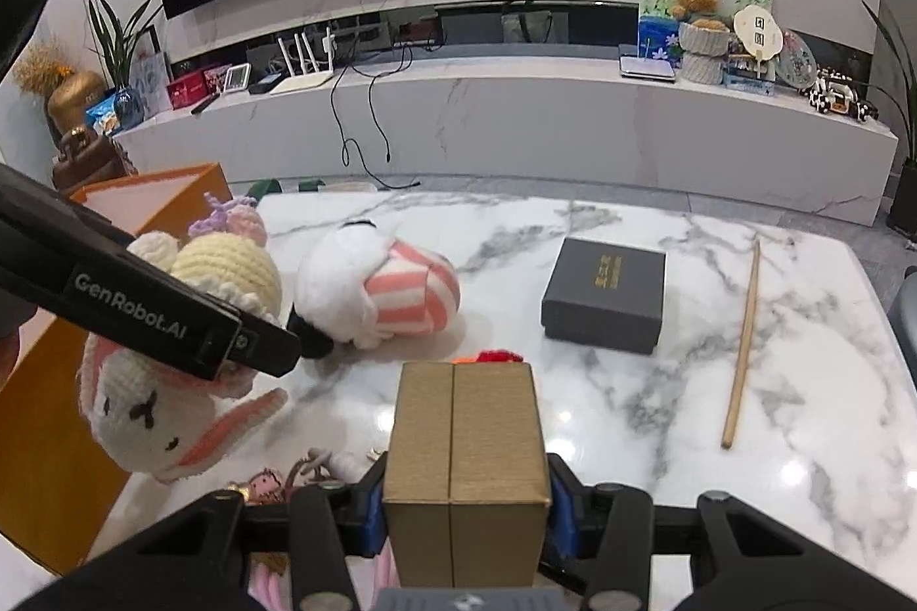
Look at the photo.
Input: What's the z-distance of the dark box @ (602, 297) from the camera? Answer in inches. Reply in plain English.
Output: From the viewpoint of this photo, the dark box @ (602, 297) is 11.6 in away.
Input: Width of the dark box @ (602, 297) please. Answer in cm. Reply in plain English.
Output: Width-wise, the dark box @ (602, 297) comes in at 7.3 cm.
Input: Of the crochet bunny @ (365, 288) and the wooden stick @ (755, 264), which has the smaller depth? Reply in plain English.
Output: Of the two, the crochet bunny @ (365, 288) and the wooden stick @ (755, 264), the one nearest the camera is the crochet bunny.
